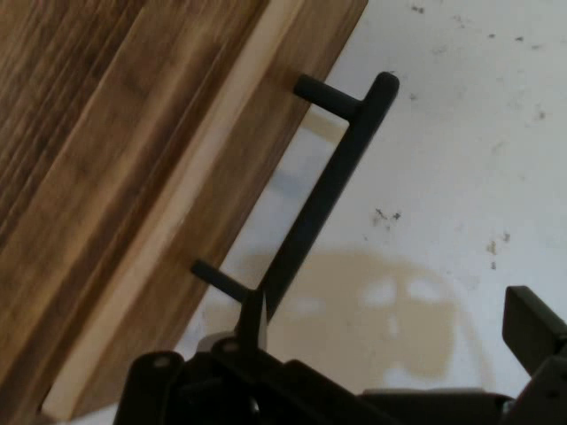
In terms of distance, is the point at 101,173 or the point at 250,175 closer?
the point at 101,173

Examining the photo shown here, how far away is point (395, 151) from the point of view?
37.4cm

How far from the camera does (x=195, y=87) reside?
0.857 feet

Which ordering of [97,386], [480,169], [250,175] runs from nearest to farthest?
[97,386]
[250,175]
[480,169]

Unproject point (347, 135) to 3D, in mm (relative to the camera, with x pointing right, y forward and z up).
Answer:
(37, 309, 44)

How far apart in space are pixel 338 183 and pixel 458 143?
0.109 m

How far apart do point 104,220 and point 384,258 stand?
0.188m

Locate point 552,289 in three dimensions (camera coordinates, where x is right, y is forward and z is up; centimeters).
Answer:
(17.0, 34.2, -4.9)

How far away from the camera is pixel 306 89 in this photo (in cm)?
32.0

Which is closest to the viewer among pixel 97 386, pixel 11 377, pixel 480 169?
pixel 11 377

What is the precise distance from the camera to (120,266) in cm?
26.9

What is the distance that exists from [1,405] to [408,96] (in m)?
0.308

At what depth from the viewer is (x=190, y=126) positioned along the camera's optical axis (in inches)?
10.42

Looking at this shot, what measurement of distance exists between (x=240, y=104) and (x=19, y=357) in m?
0.161

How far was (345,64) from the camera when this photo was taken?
39.1cm

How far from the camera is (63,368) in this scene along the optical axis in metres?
0.266

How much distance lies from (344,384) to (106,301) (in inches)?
6.71

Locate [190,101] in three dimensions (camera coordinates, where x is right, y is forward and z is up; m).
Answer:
(-0.045, 0.262, 0.054)

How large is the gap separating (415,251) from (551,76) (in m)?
0.149

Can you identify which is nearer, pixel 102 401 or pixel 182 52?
pixel 182 52

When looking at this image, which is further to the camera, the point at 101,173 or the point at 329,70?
the point at 329,70

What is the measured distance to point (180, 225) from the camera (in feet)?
0.888

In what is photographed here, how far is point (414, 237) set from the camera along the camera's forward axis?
36.3cm
